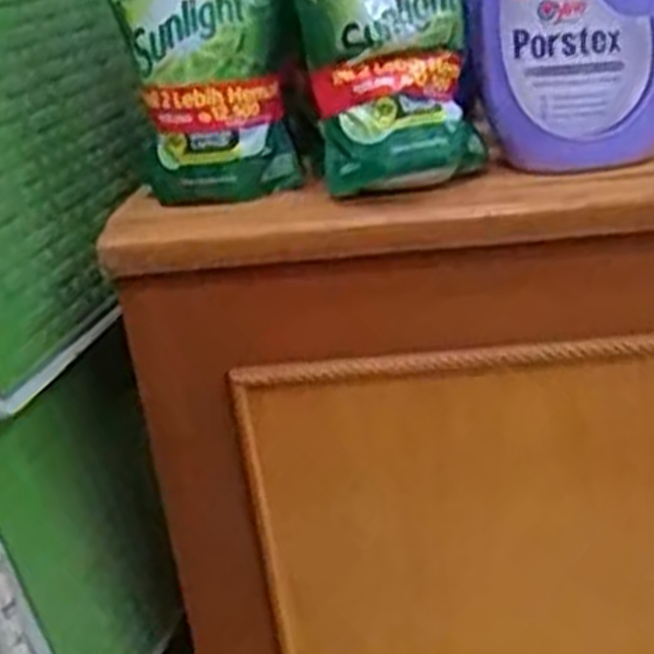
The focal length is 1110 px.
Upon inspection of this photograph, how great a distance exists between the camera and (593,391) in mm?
739

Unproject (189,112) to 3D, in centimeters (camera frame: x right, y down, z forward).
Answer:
(-8.7, -13.7, 71.9)

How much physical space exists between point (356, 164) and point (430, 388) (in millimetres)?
161

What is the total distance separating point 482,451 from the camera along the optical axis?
0.758 metres

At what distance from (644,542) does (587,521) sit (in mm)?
45

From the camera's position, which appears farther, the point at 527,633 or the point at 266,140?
the point at 527,633

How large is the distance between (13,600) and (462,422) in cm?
31.1

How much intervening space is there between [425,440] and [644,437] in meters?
0.151

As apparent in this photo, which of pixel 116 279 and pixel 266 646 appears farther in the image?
pixel 266 646

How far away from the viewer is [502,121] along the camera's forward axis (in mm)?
729

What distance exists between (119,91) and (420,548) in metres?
0.458

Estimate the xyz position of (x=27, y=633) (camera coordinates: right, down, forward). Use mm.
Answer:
(-193, 198, 739)

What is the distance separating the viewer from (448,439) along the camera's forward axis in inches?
30.13

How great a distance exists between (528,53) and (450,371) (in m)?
0.214

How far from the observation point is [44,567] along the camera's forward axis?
2.630ft

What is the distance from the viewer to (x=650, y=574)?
790 millimetres

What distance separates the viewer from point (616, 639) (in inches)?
32.16

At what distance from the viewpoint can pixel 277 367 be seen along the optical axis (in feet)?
2.436

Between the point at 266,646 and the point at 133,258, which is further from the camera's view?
the point at 266,646

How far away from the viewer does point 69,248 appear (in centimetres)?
83.6

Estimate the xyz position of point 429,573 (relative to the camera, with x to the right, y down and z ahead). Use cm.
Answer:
(7.5, 18.0, 81.0)
